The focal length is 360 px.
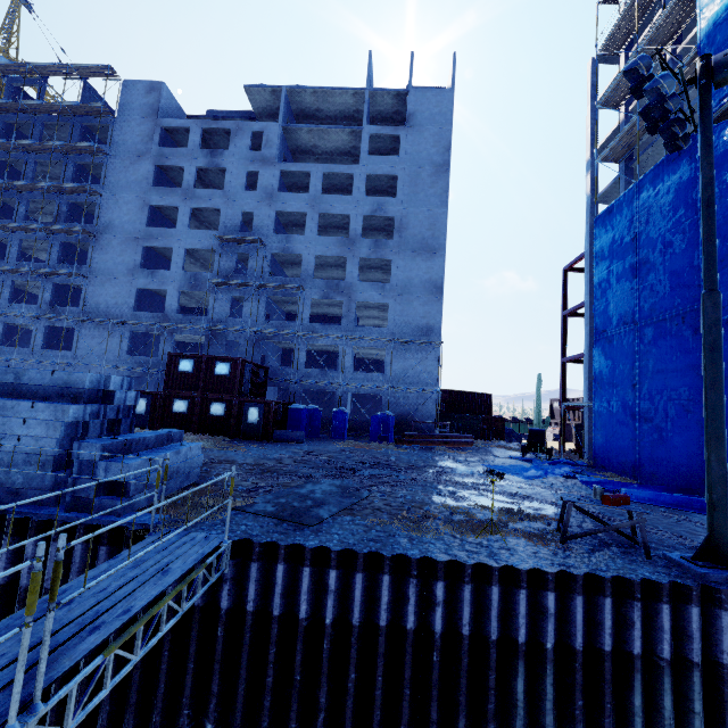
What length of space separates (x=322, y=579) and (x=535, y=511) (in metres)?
7.14

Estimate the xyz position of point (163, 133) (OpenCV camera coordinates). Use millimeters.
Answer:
(-19787, -22702, 35875)

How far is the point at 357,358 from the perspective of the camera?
43.5 m

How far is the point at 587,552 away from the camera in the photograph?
7.89m

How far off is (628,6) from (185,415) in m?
37.3

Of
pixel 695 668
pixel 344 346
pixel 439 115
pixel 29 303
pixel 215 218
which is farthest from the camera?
pixel 29 303

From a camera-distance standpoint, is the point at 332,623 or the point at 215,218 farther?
the point at 215,218

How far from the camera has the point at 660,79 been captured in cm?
798

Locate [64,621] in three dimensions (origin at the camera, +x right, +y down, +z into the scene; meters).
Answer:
(-3.42, 2.94, 4.16)

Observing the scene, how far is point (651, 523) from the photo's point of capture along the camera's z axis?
10516 millimetres

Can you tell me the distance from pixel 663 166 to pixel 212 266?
37604mm

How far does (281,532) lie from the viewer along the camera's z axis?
7.73 metres

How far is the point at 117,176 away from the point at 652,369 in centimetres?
4468

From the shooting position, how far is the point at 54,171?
3759cm

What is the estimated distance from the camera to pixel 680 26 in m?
19.4

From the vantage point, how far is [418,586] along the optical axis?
6.78 metres

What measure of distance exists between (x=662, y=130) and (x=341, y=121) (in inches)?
1440

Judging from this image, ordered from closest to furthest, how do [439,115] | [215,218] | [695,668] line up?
[695,668], [439,115], [215,218]

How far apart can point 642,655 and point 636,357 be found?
16.4m

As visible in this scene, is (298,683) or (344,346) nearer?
(298,683)

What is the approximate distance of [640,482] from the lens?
17984mm

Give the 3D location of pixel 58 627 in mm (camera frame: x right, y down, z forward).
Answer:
(-3399, 2930, 4051)

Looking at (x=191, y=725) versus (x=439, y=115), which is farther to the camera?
(x=439, y=115)
